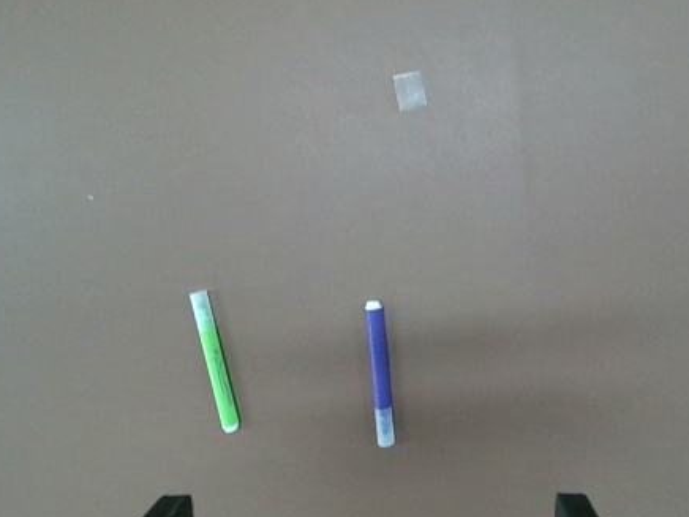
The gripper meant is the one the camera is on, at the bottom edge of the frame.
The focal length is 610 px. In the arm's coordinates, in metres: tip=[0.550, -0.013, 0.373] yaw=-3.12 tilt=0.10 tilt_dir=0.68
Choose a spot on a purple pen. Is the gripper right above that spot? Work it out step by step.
Purple pen: pixel (372, 310)
Going straight down, the gripper lands at: (437, 282)
Error right in the picture: about -0.057 m
Error up in the picture: about -0.023 m
Picture right, in the arm's axes = (cos(yaw), sin(yaw)) = (cos(-3.12), sin(-3.12)) = (-1.000, -0.022)
Picture up, in the arm's axes = (-sin(yaw), cos(yaw)) = (0.022, -1.000)
Move = error right * picture right + error up * picture up = -0.057 * (-1.000, -0.022) + (-0.023) * (0.022, -1.000) = (0.056, 0.024) m
Target = tip + move = (0.550, -0.013) + (0.056, 0.024) = (0.606, 0.011) m
Length of the move = sqrt(0.056^2 + 0.024^2) = 0.061 m
Lined up (within 0.02 m)? 0.061 >= 0.02, so no
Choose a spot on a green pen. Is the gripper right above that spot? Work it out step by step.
Green pen: pixel (199, 298)
Going straight down, the gripper lands at: (437, 282)
Error right in the picture: about -0.213 m
Error up in the picture: about -0.010 m
Picture right, in the arm's axes = (cos(yaw), sin(yaw)) = (cos(-3.12), sin(-3.12)) = (-1.000, -0.022)
Picture up, in the arm's axes = (-sin(yaw), cos(yaw)) = (0.022, -1.000)
Move = error right * picture right + error up * picture up = -0.213 * (-1.000, -0.022) + (-0.010) * (0.022, -1.000) = (0.213, 0.015) m
Target = tip + move = (0.550, -0.013) + (0.213, 0.015) = (0.763, 0.002) m
Length of the move = sqrt(0.213^2 + 0.015^2) = 0.214 m
Lined up (within 0.02 m)? 0.214 >= 0.02, so no
